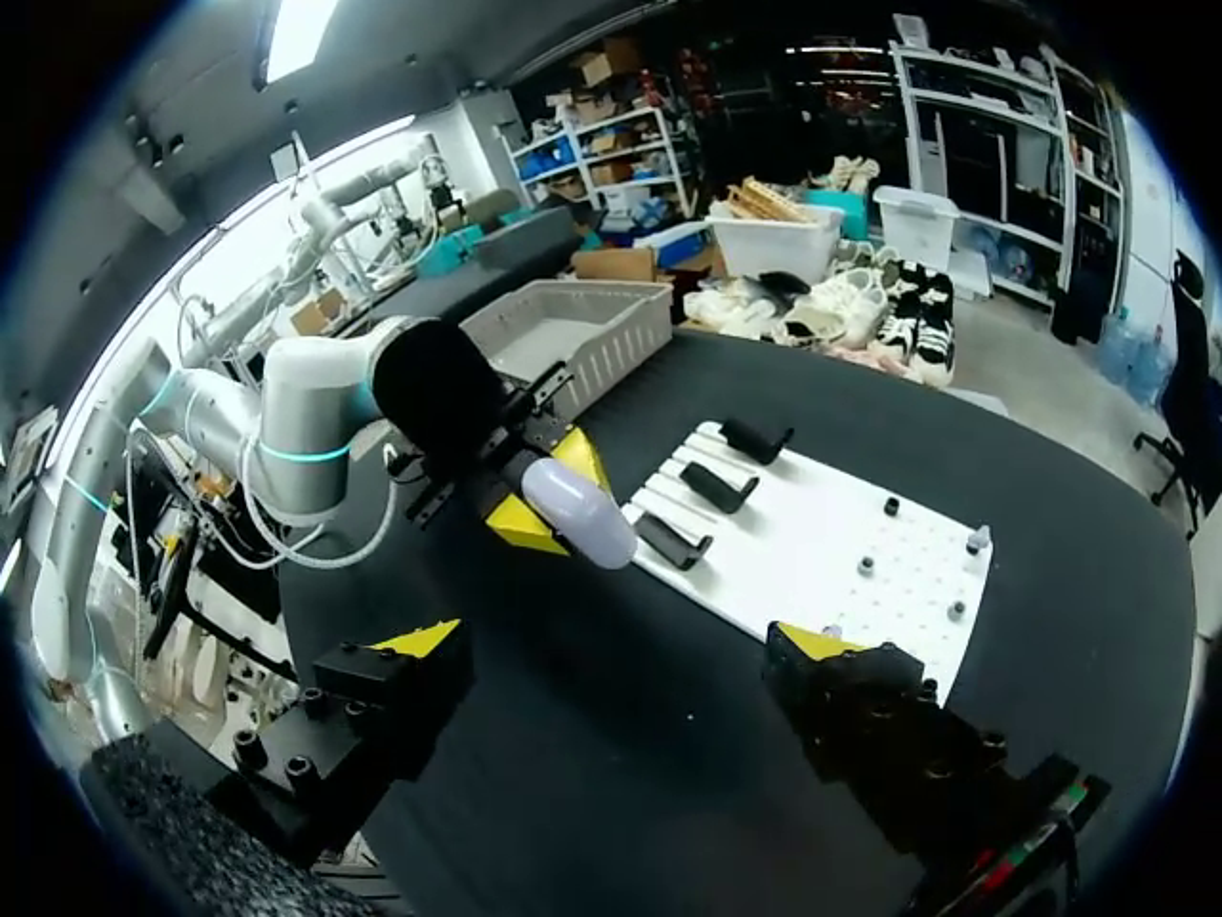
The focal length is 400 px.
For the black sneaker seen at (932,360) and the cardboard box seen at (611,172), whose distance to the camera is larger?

cardboard box

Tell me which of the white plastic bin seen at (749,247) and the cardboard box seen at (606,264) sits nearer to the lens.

white plastic bin

